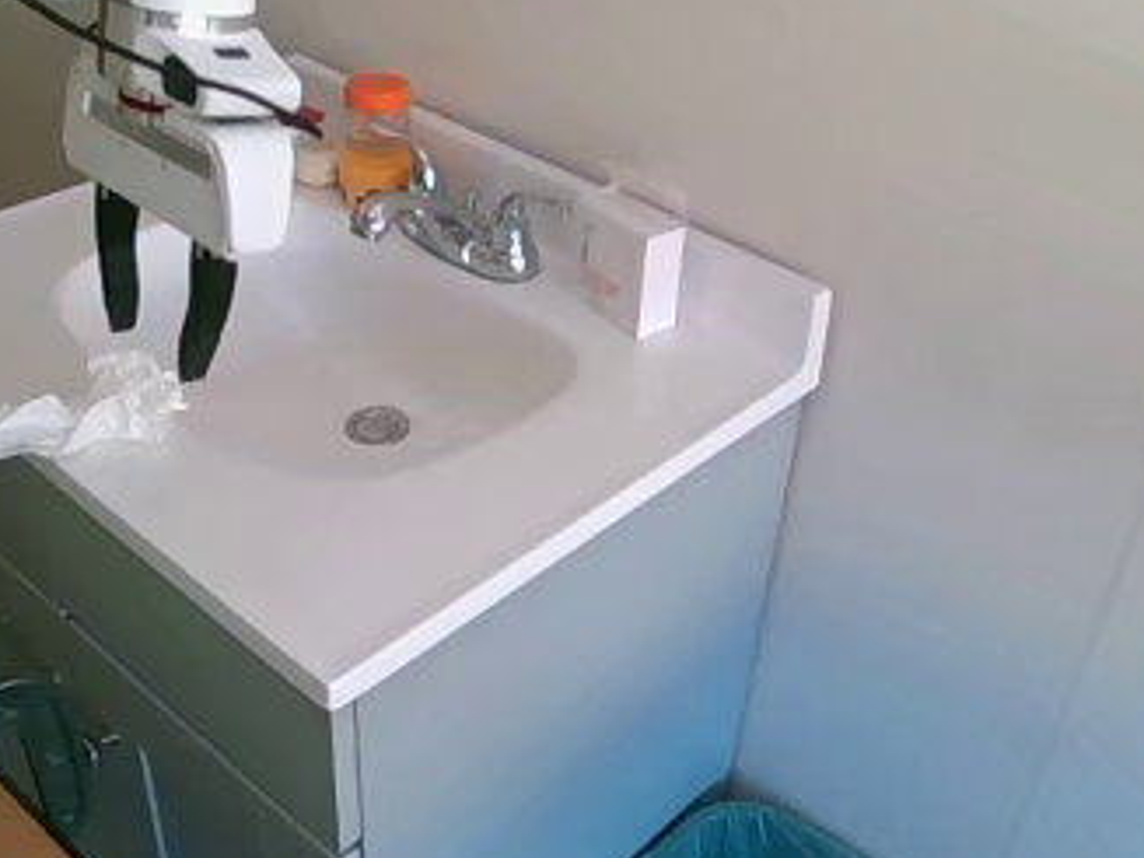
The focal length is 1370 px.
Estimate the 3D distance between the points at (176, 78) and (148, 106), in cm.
4.6
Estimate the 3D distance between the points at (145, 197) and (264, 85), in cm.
11.9
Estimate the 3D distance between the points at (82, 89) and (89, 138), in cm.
3.0
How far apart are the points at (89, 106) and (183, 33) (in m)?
0.130
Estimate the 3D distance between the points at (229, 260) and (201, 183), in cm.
5.3
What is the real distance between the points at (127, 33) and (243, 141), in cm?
9.1
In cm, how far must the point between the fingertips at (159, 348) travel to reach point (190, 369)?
4.8
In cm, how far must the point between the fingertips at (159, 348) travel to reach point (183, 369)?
4.9
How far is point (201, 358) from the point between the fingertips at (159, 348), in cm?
5.0
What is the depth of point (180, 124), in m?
0.766
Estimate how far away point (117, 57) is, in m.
0.772
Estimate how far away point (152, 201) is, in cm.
82.0
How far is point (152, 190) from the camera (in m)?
0.818
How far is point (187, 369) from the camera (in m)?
0.846
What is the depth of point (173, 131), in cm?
79.5
